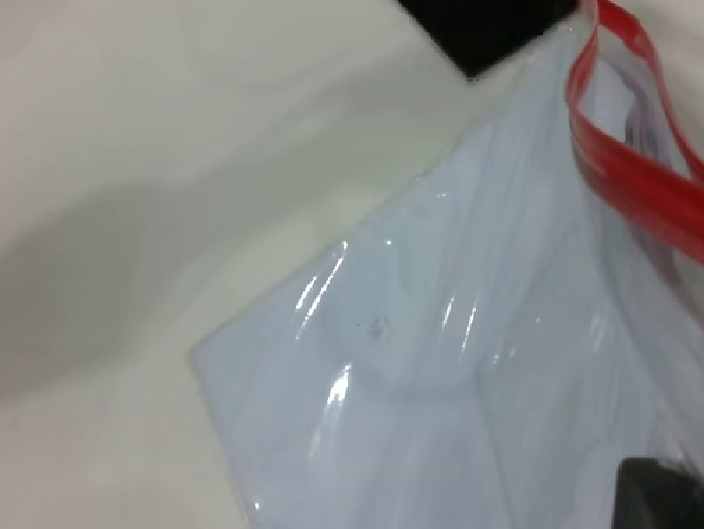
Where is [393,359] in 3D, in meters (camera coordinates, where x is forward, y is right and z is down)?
(0.326, 0.016, 0.037)

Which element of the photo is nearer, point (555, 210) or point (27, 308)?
point (555, 210)

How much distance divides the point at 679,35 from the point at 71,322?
310 mm

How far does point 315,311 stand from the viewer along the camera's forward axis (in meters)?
0.355

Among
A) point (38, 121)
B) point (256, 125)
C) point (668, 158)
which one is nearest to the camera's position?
point (668, 158)

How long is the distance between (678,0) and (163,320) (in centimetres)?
26.3

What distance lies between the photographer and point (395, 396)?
0.319 meters

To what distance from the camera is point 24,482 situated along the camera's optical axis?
0.393 metres

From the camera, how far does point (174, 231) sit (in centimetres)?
42.6

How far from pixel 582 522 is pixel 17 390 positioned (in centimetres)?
28.8

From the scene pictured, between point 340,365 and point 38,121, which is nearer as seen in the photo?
point 340,365

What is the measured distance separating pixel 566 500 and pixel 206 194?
0.240 m

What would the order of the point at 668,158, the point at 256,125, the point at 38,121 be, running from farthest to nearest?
1. the point at 38,121
2. the point at 256,125
3. the point at 668,158

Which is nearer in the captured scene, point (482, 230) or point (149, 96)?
point (482, 230)

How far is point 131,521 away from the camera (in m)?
0.354

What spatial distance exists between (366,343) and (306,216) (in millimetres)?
80

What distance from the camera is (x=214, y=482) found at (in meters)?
0.342

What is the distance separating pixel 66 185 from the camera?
489 mm

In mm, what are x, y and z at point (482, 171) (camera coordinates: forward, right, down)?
(347, 53, -38)

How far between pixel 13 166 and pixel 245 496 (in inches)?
11.68

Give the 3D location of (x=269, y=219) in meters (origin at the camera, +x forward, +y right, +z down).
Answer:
(0.399, -0.039, -0.021)

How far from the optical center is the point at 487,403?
300mm

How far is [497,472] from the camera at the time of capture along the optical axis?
0.287 metres
